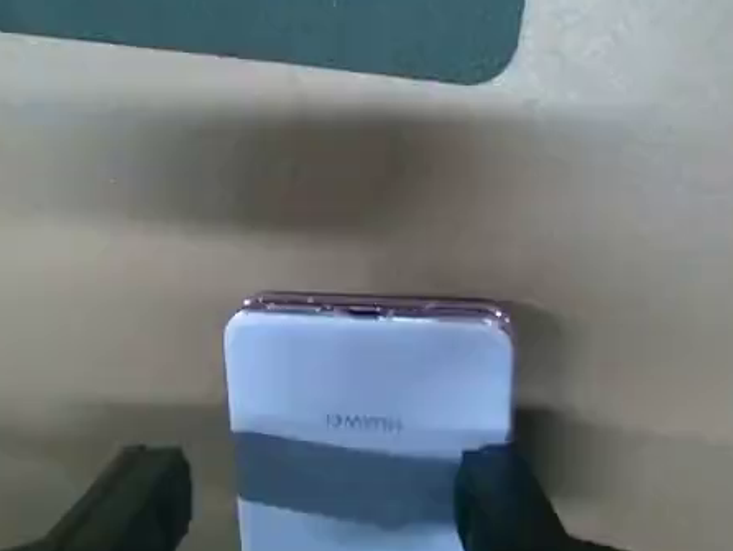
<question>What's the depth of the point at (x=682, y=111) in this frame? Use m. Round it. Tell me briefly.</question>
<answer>I'd estimate 0.15 m.</answer>
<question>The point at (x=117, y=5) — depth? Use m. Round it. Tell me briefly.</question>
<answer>0.15 m or so.</answer>
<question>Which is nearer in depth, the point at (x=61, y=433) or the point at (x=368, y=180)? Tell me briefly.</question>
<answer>That's the point at (x=368, y=180).</answer>
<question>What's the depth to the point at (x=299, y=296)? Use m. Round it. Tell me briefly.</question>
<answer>0.17 m, roughly.</answer>
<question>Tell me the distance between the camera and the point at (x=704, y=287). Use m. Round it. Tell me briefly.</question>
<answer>It's 0.16 m away.</answer>
